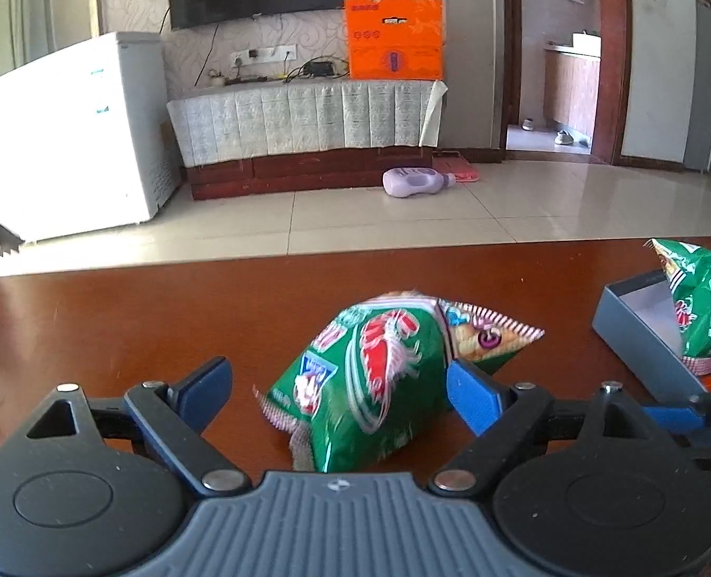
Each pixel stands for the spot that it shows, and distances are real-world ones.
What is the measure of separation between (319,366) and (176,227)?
158.0cm

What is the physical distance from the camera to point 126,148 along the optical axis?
1.372 meters

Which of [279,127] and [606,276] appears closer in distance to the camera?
[606,276]

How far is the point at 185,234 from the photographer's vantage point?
1.486 meters

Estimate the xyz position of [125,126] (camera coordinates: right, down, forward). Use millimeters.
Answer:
(-942, -659, 1316)

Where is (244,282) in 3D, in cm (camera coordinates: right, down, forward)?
(-10.6, -0.5, 36.6)

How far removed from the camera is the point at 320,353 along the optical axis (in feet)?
0.652

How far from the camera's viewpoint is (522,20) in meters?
2.699

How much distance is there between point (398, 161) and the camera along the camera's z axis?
69.25 inches

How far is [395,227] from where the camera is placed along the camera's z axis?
1463 millimetres

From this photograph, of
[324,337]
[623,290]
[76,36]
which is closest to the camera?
[324,337]

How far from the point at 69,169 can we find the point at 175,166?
24.12 inches

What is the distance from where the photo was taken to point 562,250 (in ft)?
1.296

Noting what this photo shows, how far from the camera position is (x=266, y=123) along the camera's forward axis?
159.6 cm

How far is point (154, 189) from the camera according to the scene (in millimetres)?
1591

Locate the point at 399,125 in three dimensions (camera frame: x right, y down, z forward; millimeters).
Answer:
(201, -720, 1638)

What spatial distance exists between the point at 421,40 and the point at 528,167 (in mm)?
1093

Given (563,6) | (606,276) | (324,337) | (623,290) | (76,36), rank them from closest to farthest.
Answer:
(324,337), (623,290), (606,276), (76,36), (563,6)

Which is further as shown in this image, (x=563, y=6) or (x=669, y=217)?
(x=563, y=6)

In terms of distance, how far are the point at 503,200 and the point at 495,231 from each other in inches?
13.59

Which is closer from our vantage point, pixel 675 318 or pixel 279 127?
pixel 675 318

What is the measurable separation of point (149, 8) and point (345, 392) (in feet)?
7.701

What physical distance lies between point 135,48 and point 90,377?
1.680 m
